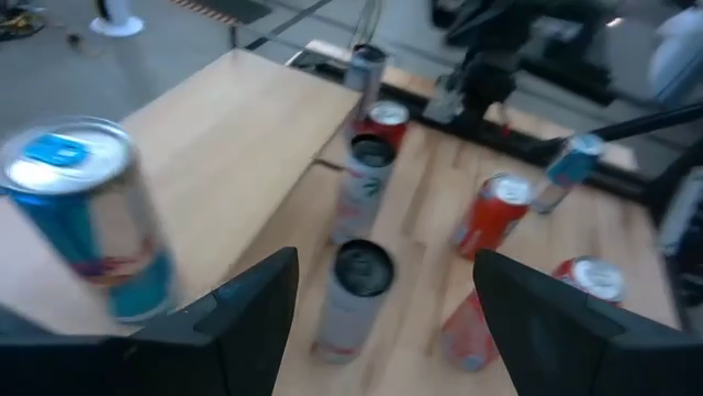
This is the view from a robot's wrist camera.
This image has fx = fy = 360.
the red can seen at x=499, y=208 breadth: 5.5 cm
